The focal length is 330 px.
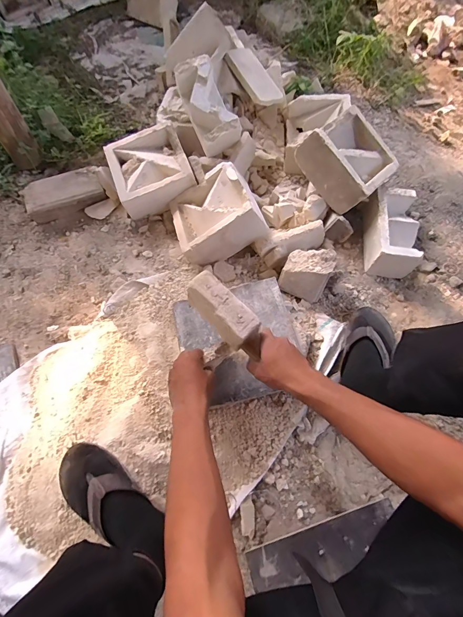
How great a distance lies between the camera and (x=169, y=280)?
804mm

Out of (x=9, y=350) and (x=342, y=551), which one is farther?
(x=9, y=350)

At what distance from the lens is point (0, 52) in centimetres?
92.4

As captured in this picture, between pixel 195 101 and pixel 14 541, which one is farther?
pixel 195 101

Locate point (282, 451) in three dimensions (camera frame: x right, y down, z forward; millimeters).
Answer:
(104, 292, 666)

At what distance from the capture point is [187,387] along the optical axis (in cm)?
50.6

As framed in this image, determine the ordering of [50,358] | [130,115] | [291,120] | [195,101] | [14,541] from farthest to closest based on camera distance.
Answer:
[130,115]
[291,120]
[195,101]
[50,358]
[14,541]

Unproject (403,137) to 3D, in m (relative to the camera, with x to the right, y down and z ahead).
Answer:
(0.532, -0.528, 1.013)

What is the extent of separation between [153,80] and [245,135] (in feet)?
1.87

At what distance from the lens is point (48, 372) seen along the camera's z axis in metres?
0.73

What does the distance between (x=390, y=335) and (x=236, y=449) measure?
1.377 feet

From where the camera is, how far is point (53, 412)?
0.68m

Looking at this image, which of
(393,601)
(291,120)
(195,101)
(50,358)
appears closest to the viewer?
(393,601)

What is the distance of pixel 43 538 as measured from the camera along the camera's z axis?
0.59 m

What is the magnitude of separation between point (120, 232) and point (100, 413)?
0.48 m

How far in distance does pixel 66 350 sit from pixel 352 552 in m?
0.67

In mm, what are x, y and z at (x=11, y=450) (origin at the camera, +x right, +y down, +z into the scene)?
(-443, 287, 660)

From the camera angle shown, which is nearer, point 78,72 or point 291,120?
point 291,120

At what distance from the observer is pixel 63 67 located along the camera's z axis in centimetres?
121.1

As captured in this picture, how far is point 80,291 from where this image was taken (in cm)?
83.2

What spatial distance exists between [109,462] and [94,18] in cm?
169.9

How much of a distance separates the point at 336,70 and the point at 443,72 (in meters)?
0.75

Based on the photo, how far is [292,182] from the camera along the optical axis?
0.97 metres
